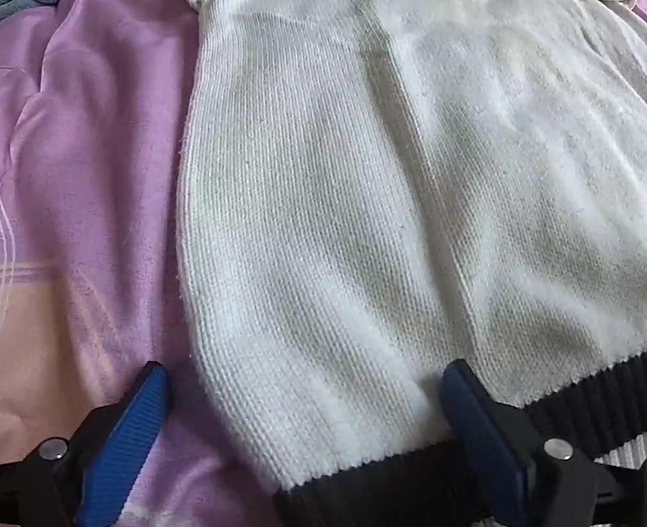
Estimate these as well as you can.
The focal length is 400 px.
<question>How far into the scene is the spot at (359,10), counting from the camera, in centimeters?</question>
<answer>approx. 18.7 cm</answer>
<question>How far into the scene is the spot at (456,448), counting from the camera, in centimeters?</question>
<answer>approx. 9.4 cm</answer>
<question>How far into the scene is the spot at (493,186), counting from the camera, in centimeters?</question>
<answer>approx. 13.3 cm</answer>
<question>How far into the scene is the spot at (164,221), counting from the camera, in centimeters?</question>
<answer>approx. 13.4 cm</answer>
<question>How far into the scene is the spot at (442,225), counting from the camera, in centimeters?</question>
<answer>approx. 13.0 cm</answer>
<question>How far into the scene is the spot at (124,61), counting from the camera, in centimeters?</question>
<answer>approx. 19.2 cm</answer>
